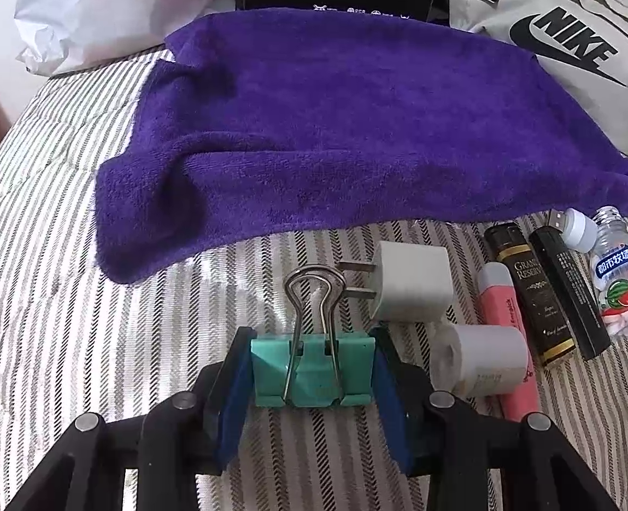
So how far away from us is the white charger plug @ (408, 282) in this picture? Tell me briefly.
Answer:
The depth is 11.7 cm.
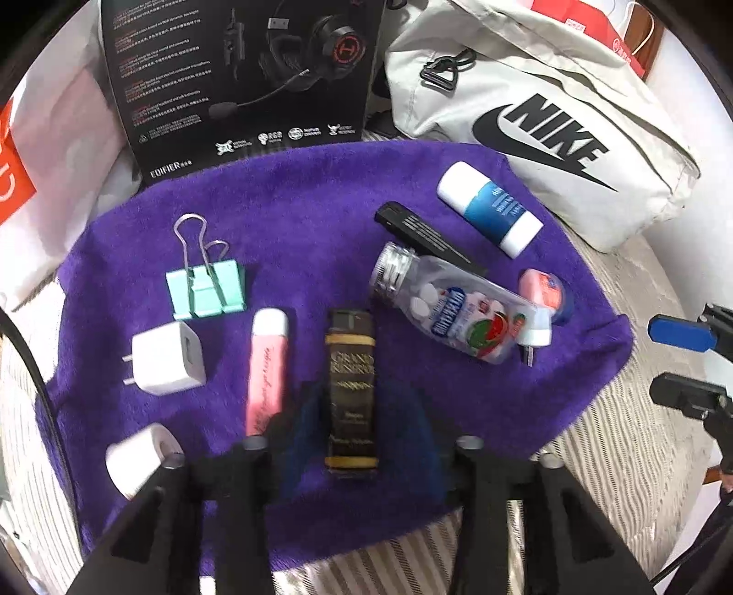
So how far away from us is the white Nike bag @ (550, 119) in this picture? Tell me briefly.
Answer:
The depth is 14.6 cm.
